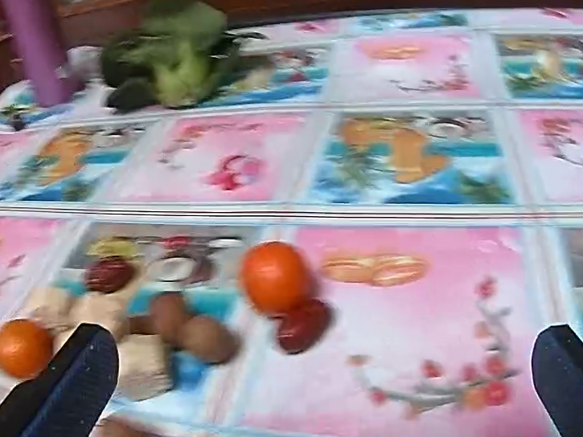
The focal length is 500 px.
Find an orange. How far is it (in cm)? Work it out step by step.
Location: (275, 273)
Endpoints: (256, 245), (292, 308)
Span in pixels = sqrt((292 - 256)^2 + (308 - 245)^2) = 73 px
Physical span: about 3.3 cm
Depth = focal length * physical span / span in pixels = 500 * 3.3 / 73 = 22.6 cm
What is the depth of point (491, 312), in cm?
21.7
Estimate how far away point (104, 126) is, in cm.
44.9
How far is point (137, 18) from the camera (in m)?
1.311
